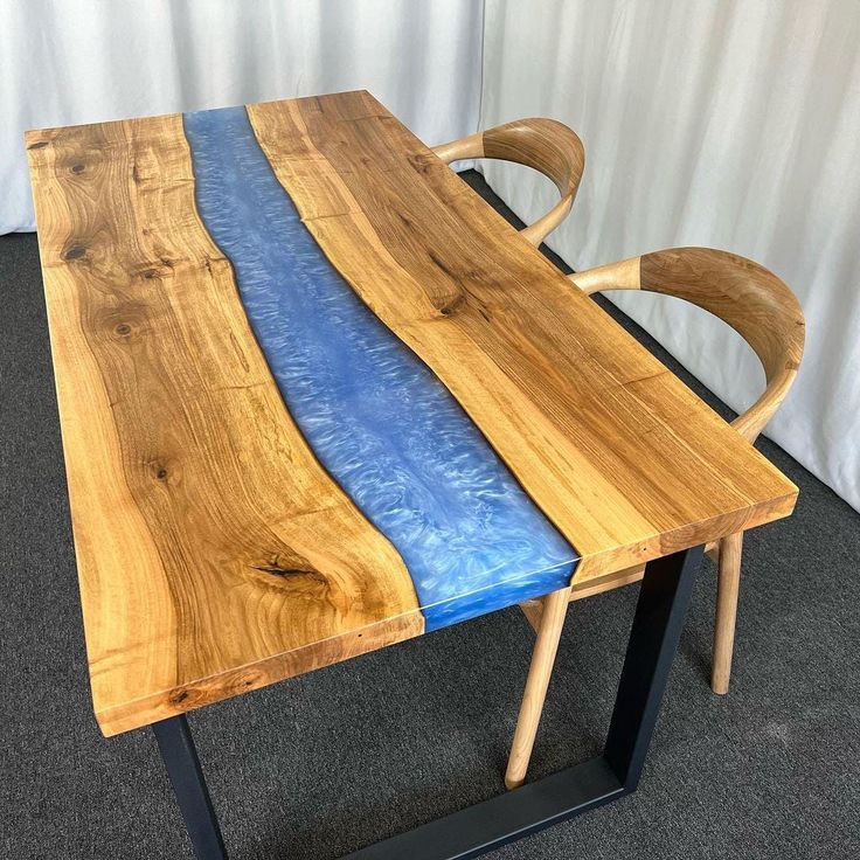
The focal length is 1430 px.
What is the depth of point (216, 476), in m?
1.573
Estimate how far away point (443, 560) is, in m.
1.476
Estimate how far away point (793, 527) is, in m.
2.506
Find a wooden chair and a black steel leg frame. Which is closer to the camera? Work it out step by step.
Wooden chair: at (781, 365), depth ≈ 182.2 cm
Black steel leg frame: at (531, 795), depth ≈ 200.7 cm
Compare the depths: 182.2 < 200.7
Closer: wooden chair
